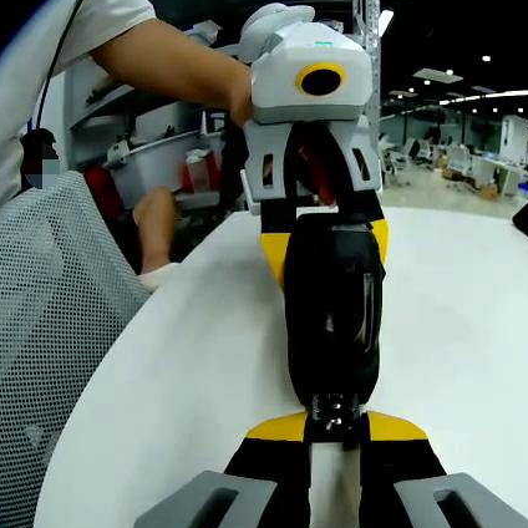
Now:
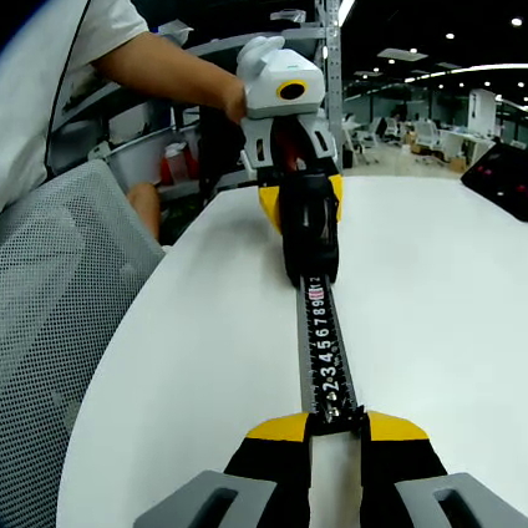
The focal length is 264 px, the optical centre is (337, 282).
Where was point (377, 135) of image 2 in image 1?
[410, 157]
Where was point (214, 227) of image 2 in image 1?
[216, 262]
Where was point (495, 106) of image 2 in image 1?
[527, 133]
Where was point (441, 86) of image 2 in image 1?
[475, 110]
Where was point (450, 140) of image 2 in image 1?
[482, 166]
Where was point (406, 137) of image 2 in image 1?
[438, 161]
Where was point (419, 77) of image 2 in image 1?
[453, 100]
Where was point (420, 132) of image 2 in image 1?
[452, 157]
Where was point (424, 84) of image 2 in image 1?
[458, 107]
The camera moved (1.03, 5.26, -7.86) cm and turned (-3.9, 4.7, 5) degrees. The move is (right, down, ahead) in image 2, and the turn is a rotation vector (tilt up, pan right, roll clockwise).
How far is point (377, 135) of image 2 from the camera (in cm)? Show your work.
Match in image 1: (410, 157)
Lens distortion: too large to triangulate
Depth by eye ≈ 456.6 cm
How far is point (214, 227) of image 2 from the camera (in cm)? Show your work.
Match in image 1: (216, 262)
Lens distortion: too large to triangulate
Depth by eye ≈ 33.7 cm
